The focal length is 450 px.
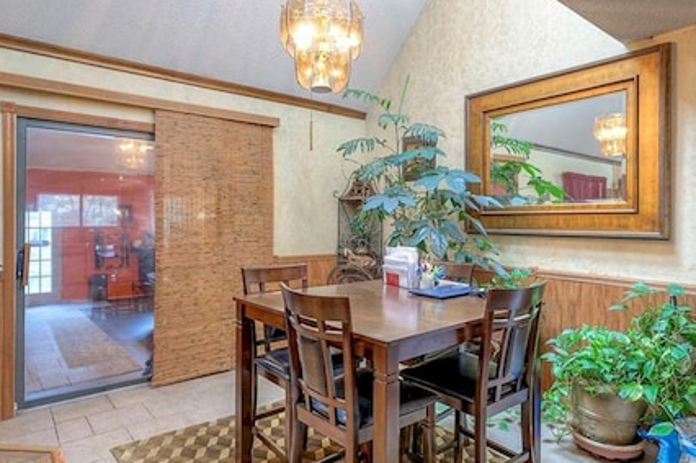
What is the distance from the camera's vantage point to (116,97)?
11.4 ft

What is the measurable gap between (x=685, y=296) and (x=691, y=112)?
1.04 meters

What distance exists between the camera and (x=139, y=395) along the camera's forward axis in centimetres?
344

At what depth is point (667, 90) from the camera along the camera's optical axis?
2.50 m

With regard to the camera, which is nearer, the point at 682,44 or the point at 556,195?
the point at 682,44

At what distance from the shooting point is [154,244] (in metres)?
3.65

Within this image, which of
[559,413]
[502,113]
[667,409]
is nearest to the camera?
[667,409]

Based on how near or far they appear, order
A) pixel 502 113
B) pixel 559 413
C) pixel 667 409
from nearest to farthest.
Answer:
1. pixel 667 409
2. pixel 559 413
3. pixel 502 113

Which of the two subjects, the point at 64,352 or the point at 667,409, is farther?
the point at 64,352

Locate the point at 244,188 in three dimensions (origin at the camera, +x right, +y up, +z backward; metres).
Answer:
(-0.91, 0.37, -4.08)

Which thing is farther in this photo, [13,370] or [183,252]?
[183,252]

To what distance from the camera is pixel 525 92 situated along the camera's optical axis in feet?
10.6

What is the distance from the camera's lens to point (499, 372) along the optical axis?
172 cm

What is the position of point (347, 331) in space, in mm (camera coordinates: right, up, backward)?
(1, -331, -1492)

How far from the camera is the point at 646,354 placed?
2.26m

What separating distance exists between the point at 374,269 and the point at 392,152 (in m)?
1.15

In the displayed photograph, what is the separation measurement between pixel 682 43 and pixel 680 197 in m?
0.87

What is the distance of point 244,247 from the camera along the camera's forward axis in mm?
4088

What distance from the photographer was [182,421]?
2.98m

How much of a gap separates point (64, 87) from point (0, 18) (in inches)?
19.2

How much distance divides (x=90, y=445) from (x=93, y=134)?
217 centimetres

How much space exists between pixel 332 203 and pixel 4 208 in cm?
262

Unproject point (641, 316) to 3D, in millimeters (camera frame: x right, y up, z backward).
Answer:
(1712, -497, -2529)
